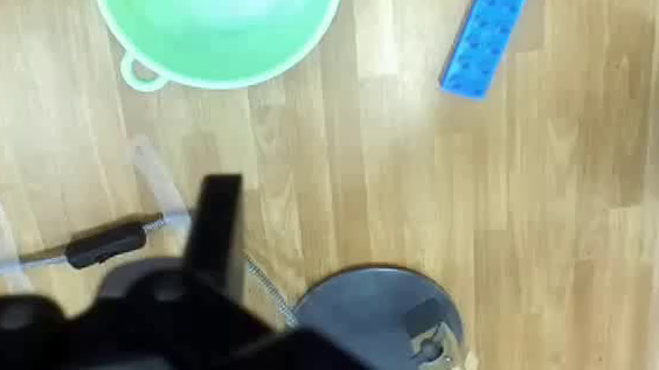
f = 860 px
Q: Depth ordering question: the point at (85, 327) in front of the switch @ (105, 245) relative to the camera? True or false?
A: True.
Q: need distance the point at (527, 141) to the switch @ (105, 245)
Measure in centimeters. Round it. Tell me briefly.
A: About 32 cm, straight-line.
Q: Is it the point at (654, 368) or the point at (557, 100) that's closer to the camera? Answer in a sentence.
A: The nearer one is the point at (557, 100).
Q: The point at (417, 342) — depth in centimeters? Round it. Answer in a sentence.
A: That's 65 cm.
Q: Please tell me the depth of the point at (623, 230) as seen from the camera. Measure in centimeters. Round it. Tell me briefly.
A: Depth: 68 cm.
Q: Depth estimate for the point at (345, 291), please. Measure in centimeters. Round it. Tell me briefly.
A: 68 cm.
